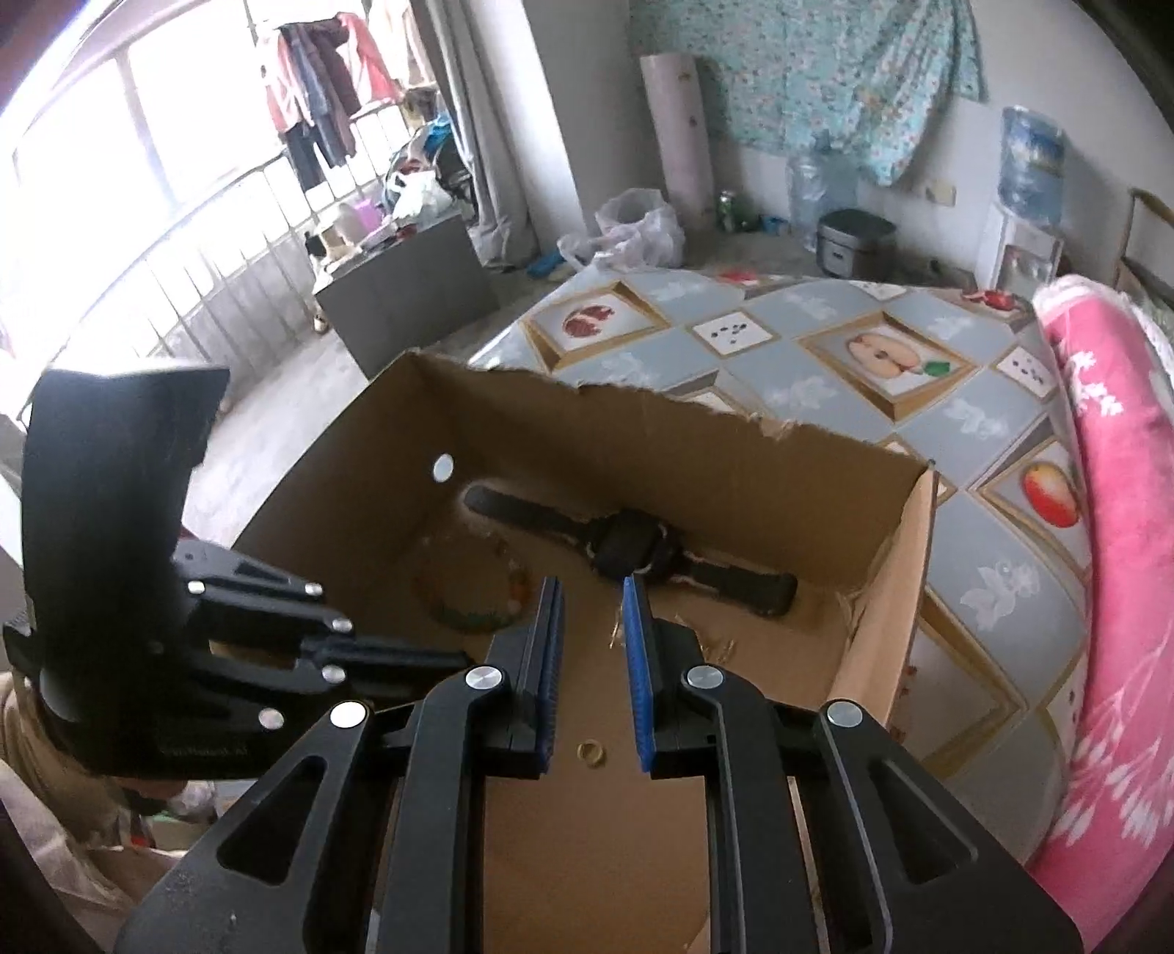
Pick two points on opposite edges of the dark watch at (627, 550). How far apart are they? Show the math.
True span ≈ 4.2 cm
Opposite edges: (621, 581), (637, 510)
Apparent span = sqrt((637 - 621)^2 + (581 - 510)^2) = 73 px
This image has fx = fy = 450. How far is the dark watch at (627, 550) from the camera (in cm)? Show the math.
Distance = focal length * true span / apparent span = 450 * 4.2 / 73 = 25.9 cm
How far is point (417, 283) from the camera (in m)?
1.220
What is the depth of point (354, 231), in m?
1.192
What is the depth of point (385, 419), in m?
0.272
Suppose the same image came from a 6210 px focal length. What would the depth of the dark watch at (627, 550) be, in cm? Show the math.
Distance = focal length * true span / apparent span = 6210 * 4.2 / 73 = 357.3 cm
